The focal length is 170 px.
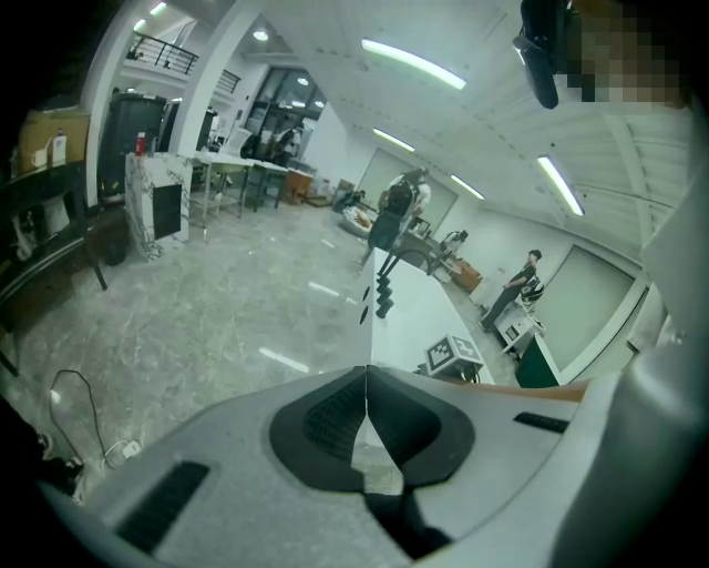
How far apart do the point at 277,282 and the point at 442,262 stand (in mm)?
3847

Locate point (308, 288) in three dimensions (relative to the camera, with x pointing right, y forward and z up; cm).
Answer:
(-48.8, 153.8, -4.0)

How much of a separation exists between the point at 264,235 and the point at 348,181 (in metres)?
3.956

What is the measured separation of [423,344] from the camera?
1.313m

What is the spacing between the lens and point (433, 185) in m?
4.769

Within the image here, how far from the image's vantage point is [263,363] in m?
0.832

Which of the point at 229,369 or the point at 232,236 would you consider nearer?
the point at 229,369

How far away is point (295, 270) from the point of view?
1678 millimetres

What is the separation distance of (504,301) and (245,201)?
515.3cm

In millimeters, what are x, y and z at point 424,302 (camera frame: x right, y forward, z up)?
(635, 1587, -173)

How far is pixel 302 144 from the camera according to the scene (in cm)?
451.5

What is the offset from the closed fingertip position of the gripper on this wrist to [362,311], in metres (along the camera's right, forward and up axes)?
(0.006, 0.841, -0.098)

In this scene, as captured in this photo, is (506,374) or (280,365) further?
(506,374)

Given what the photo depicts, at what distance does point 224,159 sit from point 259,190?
3.053 ft

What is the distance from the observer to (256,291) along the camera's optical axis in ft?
4.002

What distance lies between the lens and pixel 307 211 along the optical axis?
3.605m

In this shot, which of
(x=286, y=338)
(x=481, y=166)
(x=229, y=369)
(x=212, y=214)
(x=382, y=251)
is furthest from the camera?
(x=481, y=166)

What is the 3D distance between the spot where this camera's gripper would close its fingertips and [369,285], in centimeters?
96.1

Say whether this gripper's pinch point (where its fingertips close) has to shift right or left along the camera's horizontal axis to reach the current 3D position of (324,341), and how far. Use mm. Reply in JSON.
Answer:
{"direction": "left", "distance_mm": 271}

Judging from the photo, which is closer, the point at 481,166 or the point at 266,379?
the point at 266,379

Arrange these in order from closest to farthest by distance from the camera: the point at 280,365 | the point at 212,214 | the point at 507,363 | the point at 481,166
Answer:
the point at 280,365
the point at 212,214
the point at 507,363
the point at 481,166

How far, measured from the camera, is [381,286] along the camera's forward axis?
868mm

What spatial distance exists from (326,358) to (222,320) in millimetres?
734

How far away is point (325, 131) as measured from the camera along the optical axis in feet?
13.800

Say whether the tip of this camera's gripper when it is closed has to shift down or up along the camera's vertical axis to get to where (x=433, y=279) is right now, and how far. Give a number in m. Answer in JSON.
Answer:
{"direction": "up", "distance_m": 0.111}

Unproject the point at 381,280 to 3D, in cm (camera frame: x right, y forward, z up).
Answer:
(11.8, 92.5, 2.6)

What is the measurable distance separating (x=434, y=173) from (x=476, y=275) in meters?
3.496
